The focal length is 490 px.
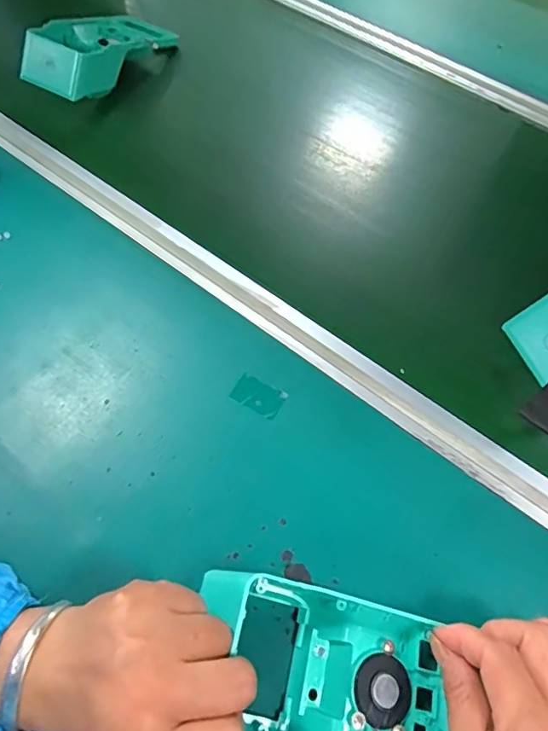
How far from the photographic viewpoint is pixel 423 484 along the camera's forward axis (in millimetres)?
348

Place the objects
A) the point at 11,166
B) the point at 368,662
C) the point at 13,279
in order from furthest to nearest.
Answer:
the point at 11,166 > the point at 13,279 > the point at 368,662

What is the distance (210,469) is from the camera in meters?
0.347

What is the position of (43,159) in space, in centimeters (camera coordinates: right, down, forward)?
(-23.5, -20.9, 50.4)

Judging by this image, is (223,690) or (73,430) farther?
(73,430)

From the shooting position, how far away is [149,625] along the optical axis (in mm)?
221

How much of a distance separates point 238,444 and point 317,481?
63 millimetres

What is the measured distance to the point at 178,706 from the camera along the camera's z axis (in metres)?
0.209

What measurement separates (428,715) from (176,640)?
151 millimetres

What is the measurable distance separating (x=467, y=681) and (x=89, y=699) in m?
0.186

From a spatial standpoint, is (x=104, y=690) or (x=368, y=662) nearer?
(x=104, y=690)

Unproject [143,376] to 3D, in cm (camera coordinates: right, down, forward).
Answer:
(-10.1, 0.9, 38.2)

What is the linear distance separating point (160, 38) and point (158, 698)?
26.51 inches

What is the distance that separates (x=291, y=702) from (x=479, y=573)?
0.145m

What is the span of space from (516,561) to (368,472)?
11.3cm

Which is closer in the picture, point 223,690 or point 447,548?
point 223,690

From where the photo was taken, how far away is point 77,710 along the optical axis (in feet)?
0.717

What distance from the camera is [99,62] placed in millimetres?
537

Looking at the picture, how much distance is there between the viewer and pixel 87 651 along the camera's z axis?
0.225m

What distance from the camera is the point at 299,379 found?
38.4cm

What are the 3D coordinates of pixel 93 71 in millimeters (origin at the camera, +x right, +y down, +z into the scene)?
(-195, -317, 534)

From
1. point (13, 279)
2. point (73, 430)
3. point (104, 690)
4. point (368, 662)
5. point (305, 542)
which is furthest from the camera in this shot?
point (13, 279)

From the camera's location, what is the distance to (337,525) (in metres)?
0.331
